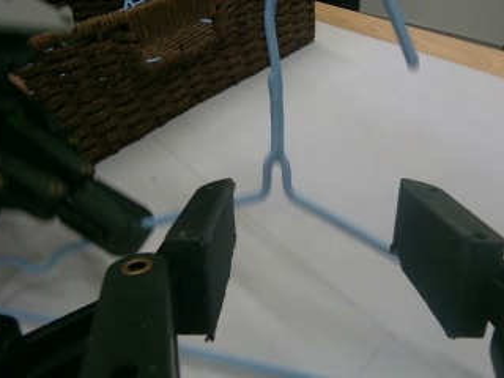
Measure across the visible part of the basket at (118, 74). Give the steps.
Actual size ≈ 19.9 cm
Edge pixels: (25, 81), (238, 81)
Size in the image = 238 - 25 = 213 px
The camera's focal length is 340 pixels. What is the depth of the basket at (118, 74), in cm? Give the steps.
Distance = focal length × actual size / size in the image = 340 × 19.9 / 213 = 31.8 cm
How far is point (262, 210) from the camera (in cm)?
26.7
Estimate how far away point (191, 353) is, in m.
0.200
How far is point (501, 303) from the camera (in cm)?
6.9
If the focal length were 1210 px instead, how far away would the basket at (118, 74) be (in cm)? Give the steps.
Distance = focal length × actual size / size in the image = 1210 × 19.9 / 213 = 113.0 cm
